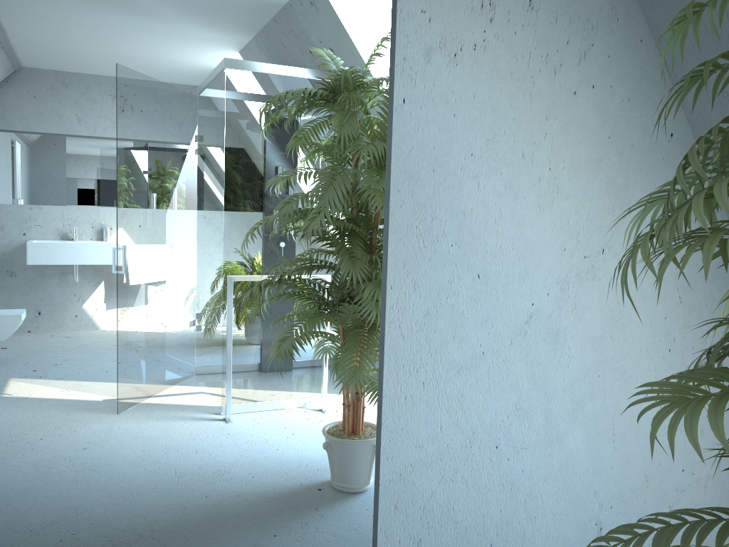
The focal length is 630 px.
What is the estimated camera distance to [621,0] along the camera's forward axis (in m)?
1.90

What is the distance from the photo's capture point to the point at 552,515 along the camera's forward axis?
1.99 meters

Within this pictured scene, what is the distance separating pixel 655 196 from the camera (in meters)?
1.22

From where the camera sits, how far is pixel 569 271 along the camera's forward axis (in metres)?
1.92

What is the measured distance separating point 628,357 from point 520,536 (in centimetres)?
67

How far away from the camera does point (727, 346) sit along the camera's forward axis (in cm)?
112

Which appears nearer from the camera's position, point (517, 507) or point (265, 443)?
point (265, 443)

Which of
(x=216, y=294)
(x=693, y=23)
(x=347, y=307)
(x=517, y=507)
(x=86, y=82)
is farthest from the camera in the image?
(x=517, y=507)

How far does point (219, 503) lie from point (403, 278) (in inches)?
29.1

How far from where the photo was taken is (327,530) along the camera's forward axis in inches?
67.0

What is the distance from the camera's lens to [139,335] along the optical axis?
1.46 m

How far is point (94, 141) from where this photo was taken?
138 cm

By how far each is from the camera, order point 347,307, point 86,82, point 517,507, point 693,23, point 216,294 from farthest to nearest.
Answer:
point 517,507, point 347,307, point 216,294, point 86,82, point 693,23

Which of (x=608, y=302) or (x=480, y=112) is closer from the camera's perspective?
(x=480, y=112)

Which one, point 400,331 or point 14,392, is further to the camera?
point 400,331

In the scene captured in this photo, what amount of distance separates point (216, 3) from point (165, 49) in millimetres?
161

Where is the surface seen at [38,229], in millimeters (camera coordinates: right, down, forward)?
(-699, -94, 1355)

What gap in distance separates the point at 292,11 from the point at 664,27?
1.15 m

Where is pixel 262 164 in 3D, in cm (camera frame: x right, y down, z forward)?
(-25, -27, 153)

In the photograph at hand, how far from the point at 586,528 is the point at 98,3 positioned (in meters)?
2.04

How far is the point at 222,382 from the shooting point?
60.9 inches

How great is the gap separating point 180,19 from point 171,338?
73 centimetres

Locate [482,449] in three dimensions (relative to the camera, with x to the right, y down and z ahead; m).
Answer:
(0.35, 0.52, 1.86)
